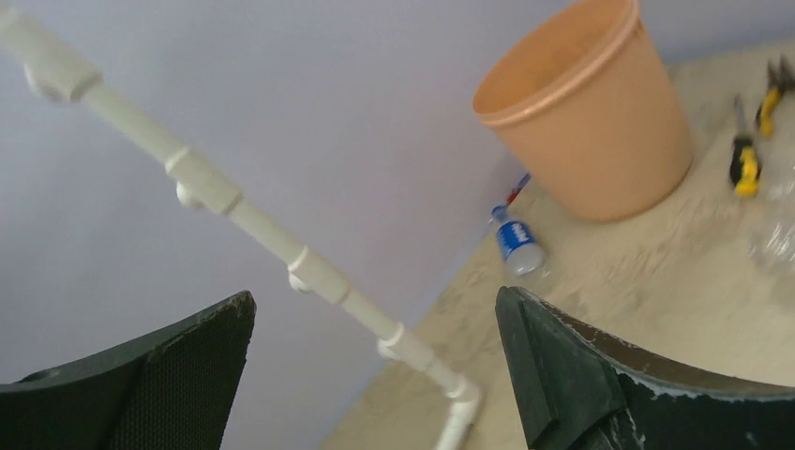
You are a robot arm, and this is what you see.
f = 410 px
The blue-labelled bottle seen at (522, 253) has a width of 5.2 cm.
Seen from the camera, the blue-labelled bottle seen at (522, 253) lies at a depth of 61.9 cm.
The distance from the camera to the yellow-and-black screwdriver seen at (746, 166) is 46.9 cm.
